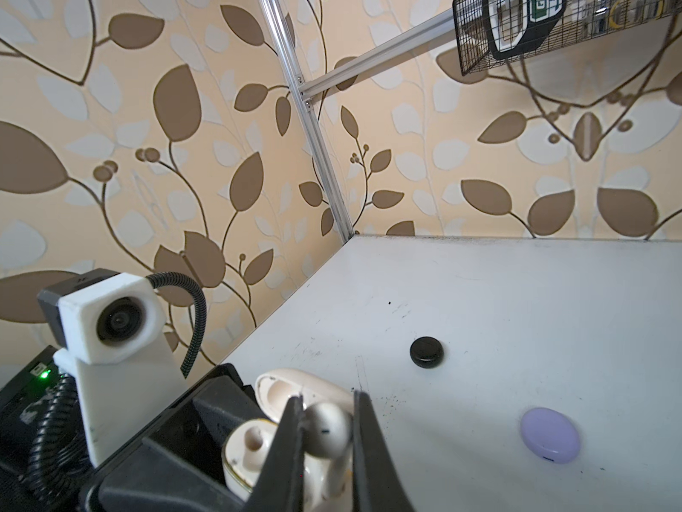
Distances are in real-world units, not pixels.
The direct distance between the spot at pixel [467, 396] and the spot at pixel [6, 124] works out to 757 mm.
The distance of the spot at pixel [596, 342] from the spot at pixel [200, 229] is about 705 mm.
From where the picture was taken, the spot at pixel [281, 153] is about 780 mm away.
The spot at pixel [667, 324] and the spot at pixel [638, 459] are 189 mm apart.
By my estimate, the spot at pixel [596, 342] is 392 mm from the camera.
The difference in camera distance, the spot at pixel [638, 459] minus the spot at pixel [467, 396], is -98 mm.
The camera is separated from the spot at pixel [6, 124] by 404 mm.
